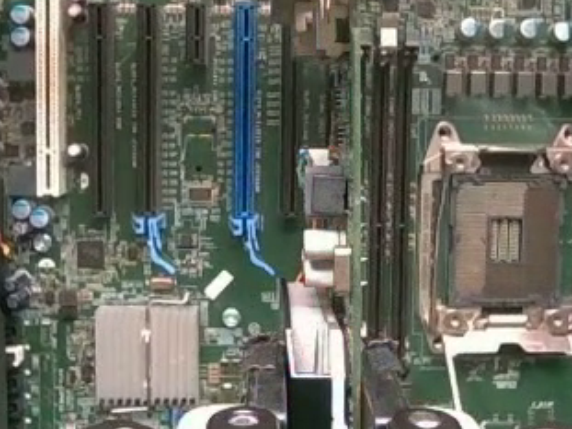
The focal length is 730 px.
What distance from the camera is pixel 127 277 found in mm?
320

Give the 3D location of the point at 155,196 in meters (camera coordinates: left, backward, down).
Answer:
(0.055, -0.306, -0.008)

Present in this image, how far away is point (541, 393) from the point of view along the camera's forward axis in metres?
0.338

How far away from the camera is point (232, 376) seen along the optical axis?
1.083 feet

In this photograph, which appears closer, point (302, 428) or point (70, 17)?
point (302, 428)

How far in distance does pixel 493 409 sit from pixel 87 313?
0.188m

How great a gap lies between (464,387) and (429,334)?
1.23 inches

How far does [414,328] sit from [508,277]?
0.156ft

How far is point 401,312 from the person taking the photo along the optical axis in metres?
0.324

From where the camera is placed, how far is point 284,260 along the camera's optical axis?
1.055ft

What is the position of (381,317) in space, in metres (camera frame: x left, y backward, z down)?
(-0.042, -0.325, 0.045)

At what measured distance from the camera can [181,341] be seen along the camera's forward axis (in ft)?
1.050

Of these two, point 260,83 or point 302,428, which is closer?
point 302,428

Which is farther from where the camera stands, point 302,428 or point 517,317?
point 517,317

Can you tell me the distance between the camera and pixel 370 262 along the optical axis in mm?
322

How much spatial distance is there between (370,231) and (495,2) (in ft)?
0.374

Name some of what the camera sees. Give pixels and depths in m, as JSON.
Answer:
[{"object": "empty processor socket", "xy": [503, 229], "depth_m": 0.325}, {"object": "gpu", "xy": [313, 415], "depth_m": 0.131}]

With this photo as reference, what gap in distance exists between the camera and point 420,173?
0.320m
